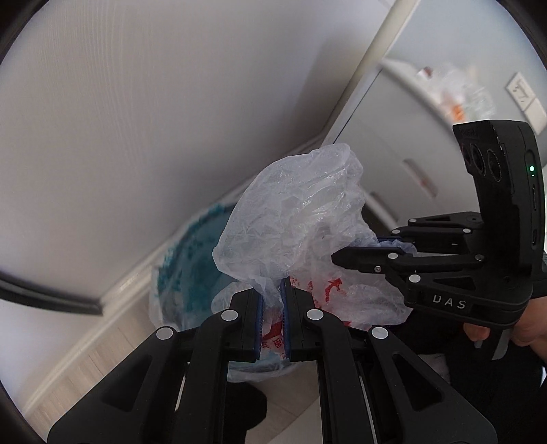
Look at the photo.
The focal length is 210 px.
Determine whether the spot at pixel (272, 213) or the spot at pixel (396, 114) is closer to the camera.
the spot at pixel (272, 213)

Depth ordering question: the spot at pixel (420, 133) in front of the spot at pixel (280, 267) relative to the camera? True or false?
false

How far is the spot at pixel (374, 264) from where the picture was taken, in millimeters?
around 128 mm

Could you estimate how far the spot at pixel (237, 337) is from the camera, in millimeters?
around 69 mm

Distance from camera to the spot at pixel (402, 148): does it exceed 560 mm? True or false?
false

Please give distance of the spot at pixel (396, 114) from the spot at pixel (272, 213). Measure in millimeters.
around 307 mm

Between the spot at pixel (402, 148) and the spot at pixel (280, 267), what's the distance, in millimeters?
around 328 mm

